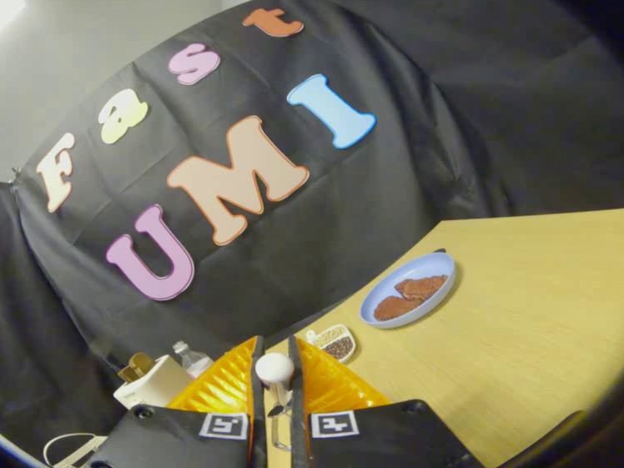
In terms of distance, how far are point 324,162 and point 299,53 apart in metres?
0.487

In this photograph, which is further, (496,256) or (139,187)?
(139,187)

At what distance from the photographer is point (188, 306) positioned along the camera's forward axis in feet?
2.573

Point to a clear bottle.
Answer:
(193,359)

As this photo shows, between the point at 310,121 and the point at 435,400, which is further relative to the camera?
the point at 310,121

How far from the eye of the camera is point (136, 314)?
765mm

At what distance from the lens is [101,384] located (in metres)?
0.611

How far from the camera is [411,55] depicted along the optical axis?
0.701m

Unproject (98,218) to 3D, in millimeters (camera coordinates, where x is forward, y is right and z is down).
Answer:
(763, -762, -61)

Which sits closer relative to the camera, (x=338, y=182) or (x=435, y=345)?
(x=435, y=345)

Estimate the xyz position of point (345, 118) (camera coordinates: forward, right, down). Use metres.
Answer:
(0.748, 0.109, -0.395)

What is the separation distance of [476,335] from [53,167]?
1.502m

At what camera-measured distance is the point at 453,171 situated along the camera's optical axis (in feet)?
2.424

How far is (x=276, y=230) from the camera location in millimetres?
776

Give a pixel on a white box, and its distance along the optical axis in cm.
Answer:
(152,384), 38.8 cm

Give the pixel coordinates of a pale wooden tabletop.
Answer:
(540, 321)

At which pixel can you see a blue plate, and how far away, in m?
(410, 288), 0.484 m

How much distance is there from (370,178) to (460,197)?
0.955ft

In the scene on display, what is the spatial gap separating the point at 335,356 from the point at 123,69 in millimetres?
1398

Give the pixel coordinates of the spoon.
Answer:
(274, 371)

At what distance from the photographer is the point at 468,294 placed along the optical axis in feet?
1.240

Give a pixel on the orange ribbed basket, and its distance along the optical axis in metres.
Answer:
(335, 384), 0.095 metres

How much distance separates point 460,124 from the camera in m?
0.726
